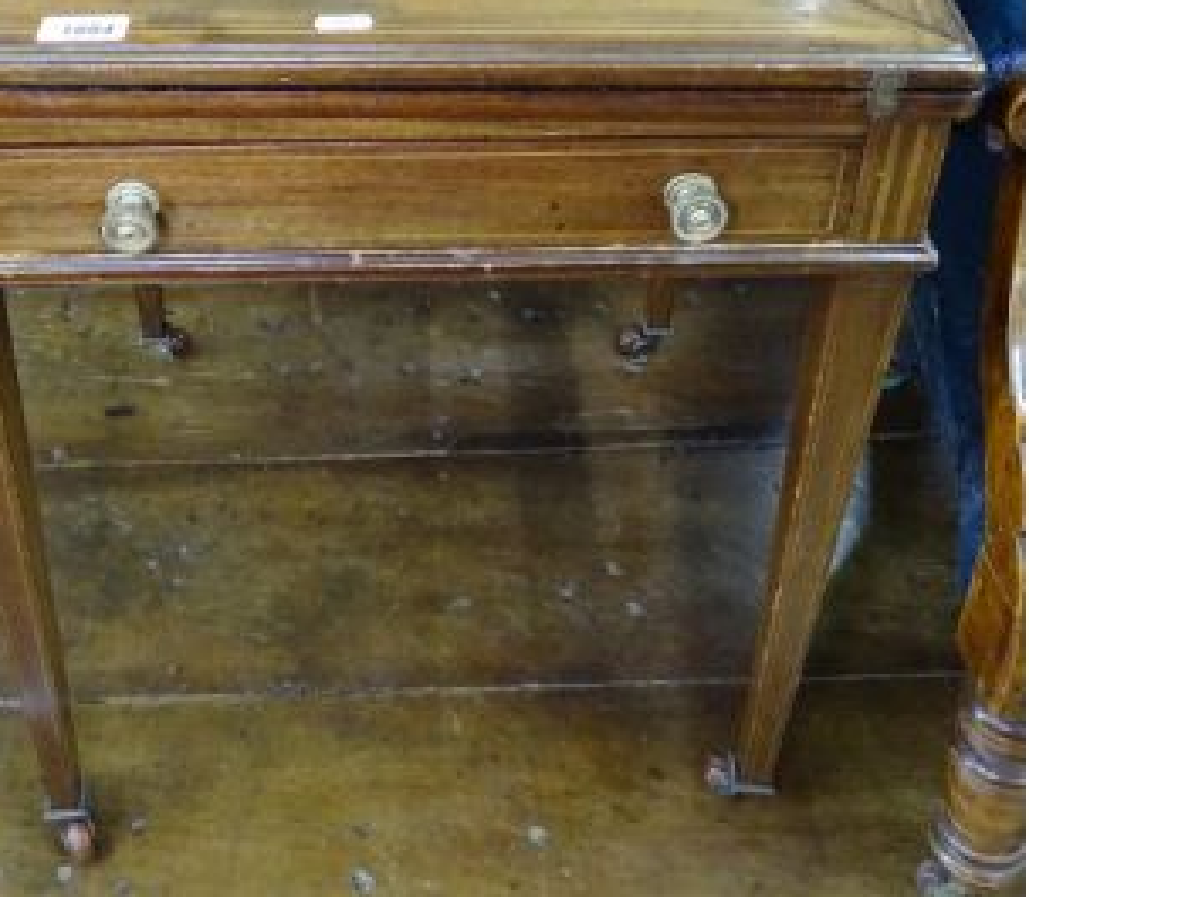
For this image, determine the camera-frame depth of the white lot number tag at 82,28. 1.038 metres
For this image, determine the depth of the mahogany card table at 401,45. 1.033 metres
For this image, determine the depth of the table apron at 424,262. 1.092 metres
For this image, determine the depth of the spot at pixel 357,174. 1.066 metres
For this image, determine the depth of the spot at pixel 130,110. 1.038 metres
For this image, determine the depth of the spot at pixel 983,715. 1.178 metres
